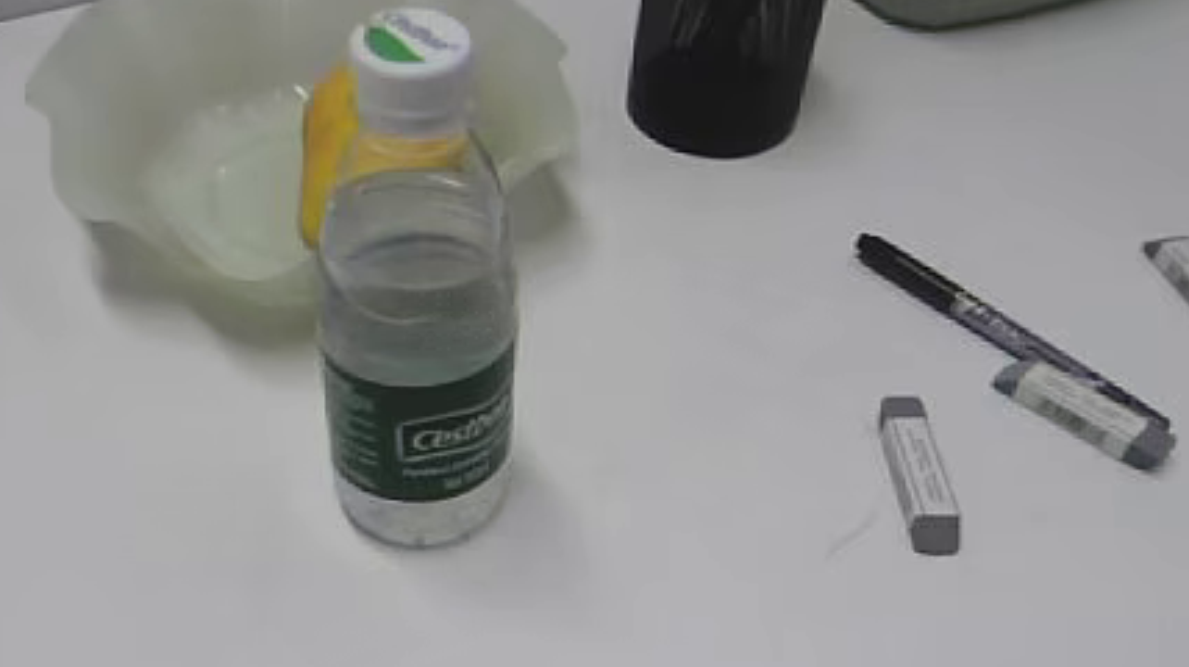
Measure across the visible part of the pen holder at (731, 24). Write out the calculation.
Actual size ≈ 7.3 cm
Edges: (641, 13), (814, 36)
Apparent size = √((814 − 641)² + (36 − 13)²) = 175 px
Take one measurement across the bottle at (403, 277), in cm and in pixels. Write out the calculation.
Actual size ≈ 5.3 cm
Edges: (323, 277), (512, 277)
Apparent size = 512 − 323 = 189 px
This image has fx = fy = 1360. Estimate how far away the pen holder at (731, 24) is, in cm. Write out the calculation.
Depth = focal length × actual size / apparent size = 1360 × 7.3 / 175 = 56.7 cm
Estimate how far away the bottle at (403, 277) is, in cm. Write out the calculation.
Depth = focal length × actual size / apparent size = 1360 × 5.3 / 189 = 38.1 cm
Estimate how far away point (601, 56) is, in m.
0.654
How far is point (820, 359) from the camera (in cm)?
51.9
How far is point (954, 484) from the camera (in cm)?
47.9
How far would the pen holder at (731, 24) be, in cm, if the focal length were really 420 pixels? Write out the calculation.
Depth = focal length × actual size / apparent size = 420 × 7.3 / 175 = 17.5 cm
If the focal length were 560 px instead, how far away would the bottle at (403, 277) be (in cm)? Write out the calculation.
Depth = focal length × actual size / apparent size = 560 × 5.3 / 189 = 15.7 cm
